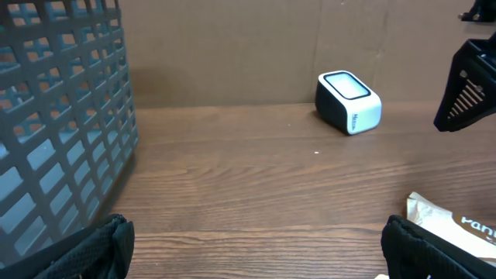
To get my fingers lined up with the pouch seen at (454, 221), which way and how far do I move sideways? No need to be exact.
Answer:
Roughly 22 cm right for the pouch seen at (454, 221).
how far the basket seen at (70, 116) from gripper fingers
No need to be exact.
Answer:
roughly 20 cm
What's the sideways correction so the jaws line up with the scanner seen at (349, 101)? No need to be exact.
Answer:
From here, 19 cm right.
